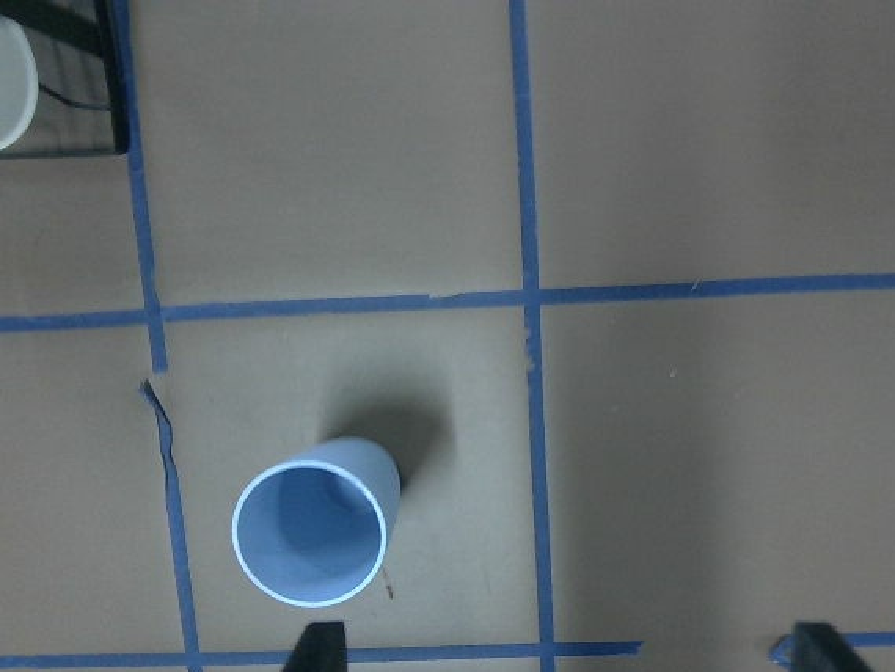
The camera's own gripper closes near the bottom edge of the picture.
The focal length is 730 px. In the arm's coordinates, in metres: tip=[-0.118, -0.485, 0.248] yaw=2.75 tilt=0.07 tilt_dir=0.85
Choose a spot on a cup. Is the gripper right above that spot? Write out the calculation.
Cup: at (330, 490)
Going straight down, the gripper lands at: (541, 401)
Gap right in the image: about -0.121 m
Gap up in the image: about -0.048 m
Image right, in the arm's axes = (cos(yaw), sin(yaw)) = (cos(2.75), sin(2.75)) = (-0.924, 0.382)
Image up, in the arm's axes = (-sin(yaw), cos(yaw)) = (-0.382, -0.924)
Move = gap right * image right + gap up * image up = -0.121 * (-0.924, 0.382) + (-0.048) * (-0.382, -0.924) = (0.130, -0.002) m
New position = tip + move = (-0.118, -0.485) + (0.130, -0.002) = (0.012, -0.487) m
Length of the move = sqrt(0.130^2 + (-0.002)^2) = 0.130 m
Lined up (within 0.02 m)? 0.130 >= 0.02, so no
